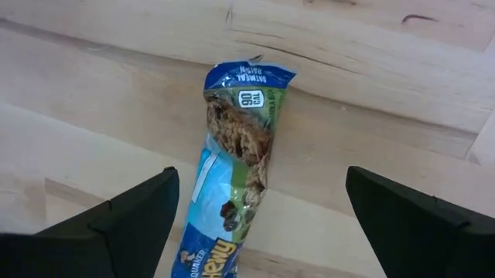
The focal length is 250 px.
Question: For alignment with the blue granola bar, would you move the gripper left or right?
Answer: left

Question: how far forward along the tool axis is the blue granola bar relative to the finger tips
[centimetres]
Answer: 0.8

